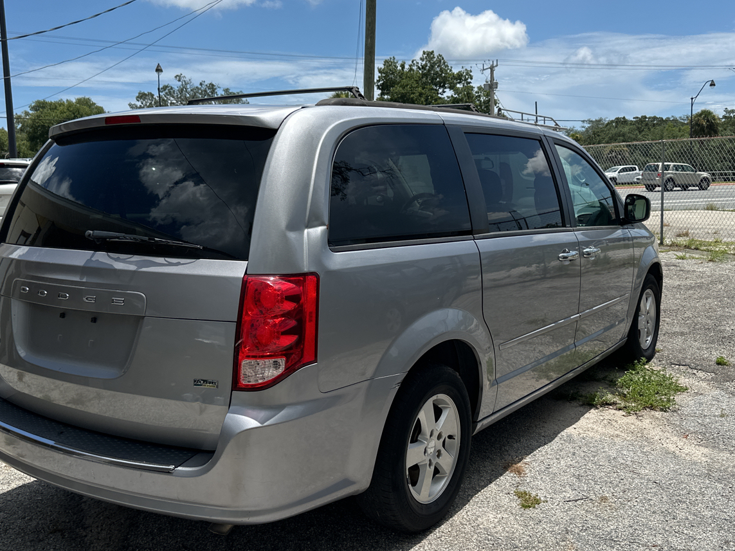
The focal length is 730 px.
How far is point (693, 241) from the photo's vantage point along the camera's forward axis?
46.2ft

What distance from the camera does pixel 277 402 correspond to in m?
2.43

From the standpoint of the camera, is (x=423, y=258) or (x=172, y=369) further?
(x=423, y=258)

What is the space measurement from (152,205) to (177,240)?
8.5 inches

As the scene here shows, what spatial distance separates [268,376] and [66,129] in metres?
1.55

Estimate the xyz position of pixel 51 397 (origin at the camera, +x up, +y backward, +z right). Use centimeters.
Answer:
(-47, -281, -121)

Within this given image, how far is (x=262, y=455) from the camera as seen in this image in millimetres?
2399

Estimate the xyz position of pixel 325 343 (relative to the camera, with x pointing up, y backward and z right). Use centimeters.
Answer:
(-23, -251, -15)

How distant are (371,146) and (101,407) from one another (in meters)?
1.45

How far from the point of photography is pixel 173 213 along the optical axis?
2605mm

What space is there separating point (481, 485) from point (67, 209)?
2331 millimetres

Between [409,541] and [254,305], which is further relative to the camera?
[409,541]

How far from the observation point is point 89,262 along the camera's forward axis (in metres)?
2.67

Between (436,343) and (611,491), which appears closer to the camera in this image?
(436,343)

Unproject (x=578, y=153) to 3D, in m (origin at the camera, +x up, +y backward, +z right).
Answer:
(0.80, -4.81, 1.40)

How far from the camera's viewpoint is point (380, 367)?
273 centimetres

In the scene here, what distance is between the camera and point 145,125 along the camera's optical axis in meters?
2.85

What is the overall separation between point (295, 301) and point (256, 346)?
0.20 m

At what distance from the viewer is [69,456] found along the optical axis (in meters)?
2.62

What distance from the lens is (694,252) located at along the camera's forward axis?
13.1 metres

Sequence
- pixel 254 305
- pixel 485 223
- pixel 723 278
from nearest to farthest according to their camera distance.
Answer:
1. pixel 254 305
2. pixel 485 223
3. pixel 723 278

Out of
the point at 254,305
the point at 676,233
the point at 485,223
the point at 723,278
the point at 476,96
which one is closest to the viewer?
the point at 254,305

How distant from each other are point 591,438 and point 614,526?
1.11 meters
